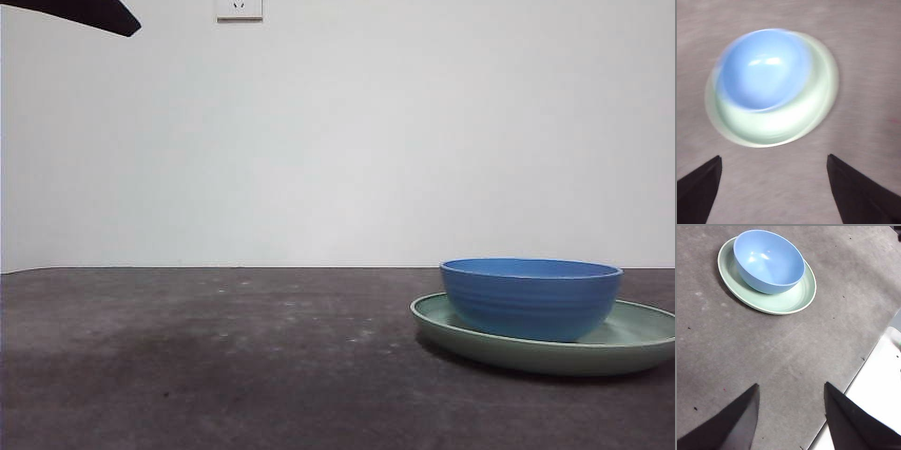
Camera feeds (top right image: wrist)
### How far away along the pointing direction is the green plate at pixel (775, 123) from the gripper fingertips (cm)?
19.5cm

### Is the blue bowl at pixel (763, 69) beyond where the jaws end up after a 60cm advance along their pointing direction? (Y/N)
N

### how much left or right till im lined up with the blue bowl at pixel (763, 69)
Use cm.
2.0cm left

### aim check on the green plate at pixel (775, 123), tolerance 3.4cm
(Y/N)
N

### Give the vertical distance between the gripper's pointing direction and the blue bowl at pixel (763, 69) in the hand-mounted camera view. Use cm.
0.7cm up

